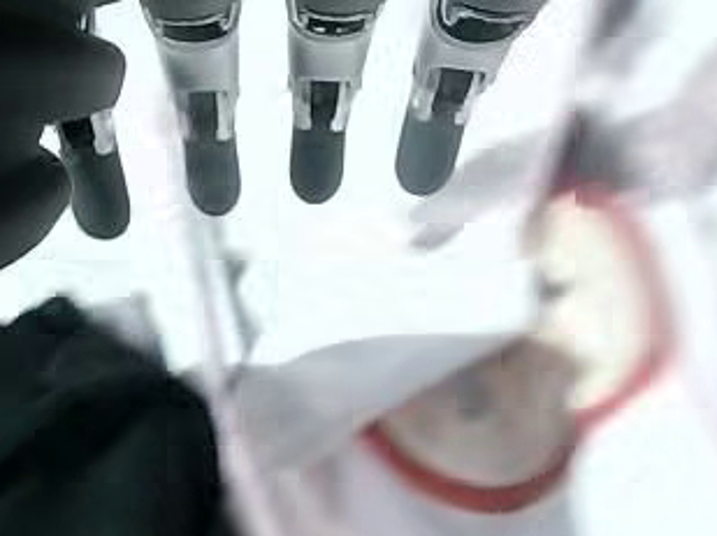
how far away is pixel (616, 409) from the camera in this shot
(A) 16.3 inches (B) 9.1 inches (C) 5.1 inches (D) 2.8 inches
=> B
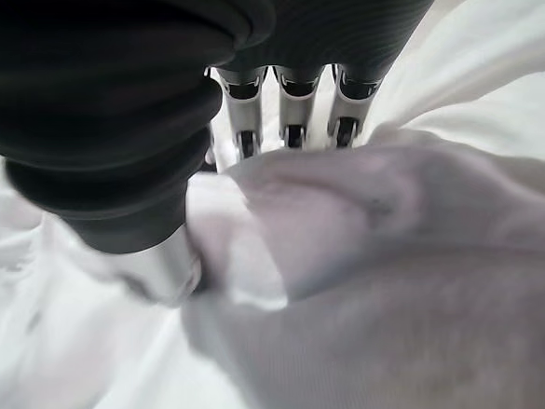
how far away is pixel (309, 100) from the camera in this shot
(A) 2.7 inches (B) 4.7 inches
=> B
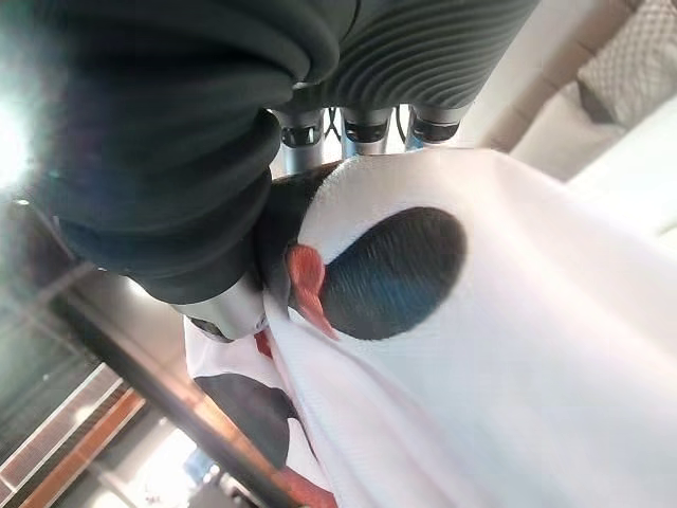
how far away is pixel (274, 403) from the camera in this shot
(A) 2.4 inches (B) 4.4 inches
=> B
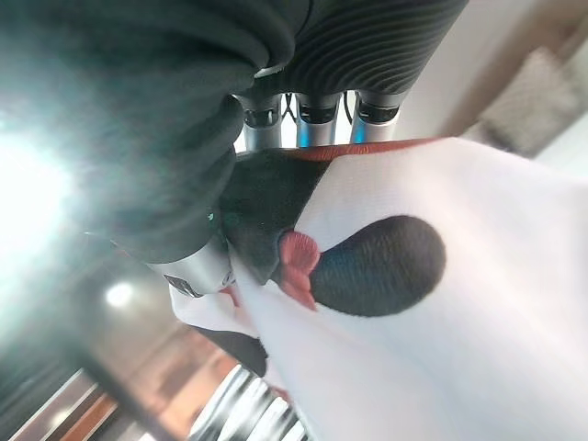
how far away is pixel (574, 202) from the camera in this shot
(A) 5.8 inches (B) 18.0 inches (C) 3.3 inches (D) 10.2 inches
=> C
